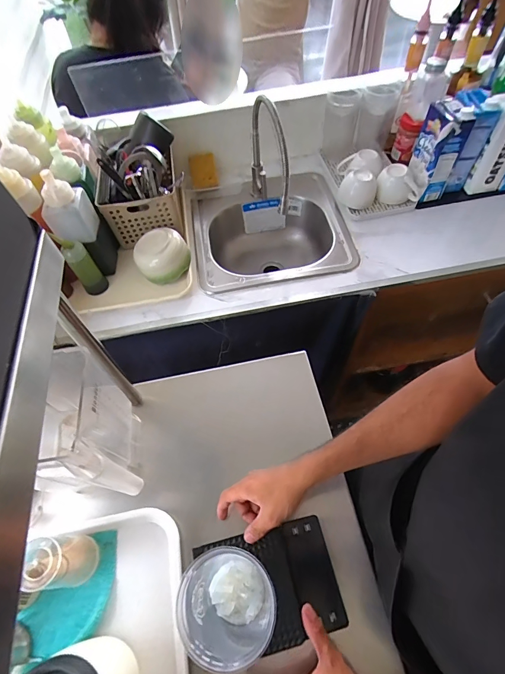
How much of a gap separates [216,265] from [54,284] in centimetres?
50.7

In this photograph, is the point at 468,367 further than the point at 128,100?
No

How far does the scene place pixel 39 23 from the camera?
1.254m

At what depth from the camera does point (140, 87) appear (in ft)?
2.905

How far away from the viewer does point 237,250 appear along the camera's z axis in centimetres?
95.6

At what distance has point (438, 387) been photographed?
0.397m

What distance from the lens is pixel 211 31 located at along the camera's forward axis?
1.847 meters

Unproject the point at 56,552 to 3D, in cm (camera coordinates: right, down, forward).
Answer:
(-23.4, 25.6, 41.6)

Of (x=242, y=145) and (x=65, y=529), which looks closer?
(x=65, y=529)

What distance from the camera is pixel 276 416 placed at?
64.3 centimetres

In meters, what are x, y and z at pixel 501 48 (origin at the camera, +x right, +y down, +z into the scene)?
(0.606, -0.702, 0.852)

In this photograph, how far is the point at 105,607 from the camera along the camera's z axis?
45.6 cm

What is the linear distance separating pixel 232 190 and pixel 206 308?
1.196ft

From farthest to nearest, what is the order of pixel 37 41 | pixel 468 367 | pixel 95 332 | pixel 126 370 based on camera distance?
pixel 37 41 > pixel 126 370 > pixel 95 332 > pixel 468 367

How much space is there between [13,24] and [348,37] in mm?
1390

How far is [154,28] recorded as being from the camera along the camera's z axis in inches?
35.41

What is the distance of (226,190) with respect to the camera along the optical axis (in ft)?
2.991

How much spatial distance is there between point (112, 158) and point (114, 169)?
21 millimetres

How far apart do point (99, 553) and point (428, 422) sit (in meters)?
0.479

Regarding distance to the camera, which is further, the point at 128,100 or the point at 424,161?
the point at 128,100

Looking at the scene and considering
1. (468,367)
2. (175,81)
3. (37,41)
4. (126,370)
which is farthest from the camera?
(37,41)

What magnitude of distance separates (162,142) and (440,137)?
0.614 m

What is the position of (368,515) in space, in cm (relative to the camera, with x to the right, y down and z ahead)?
(16.6, 25.6, 50.2)
